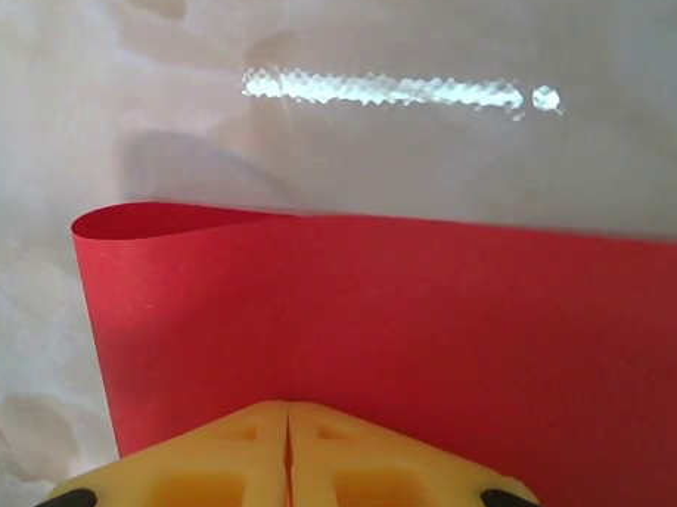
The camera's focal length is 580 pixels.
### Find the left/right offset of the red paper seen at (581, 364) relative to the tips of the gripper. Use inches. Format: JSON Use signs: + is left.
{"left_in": -1.3}

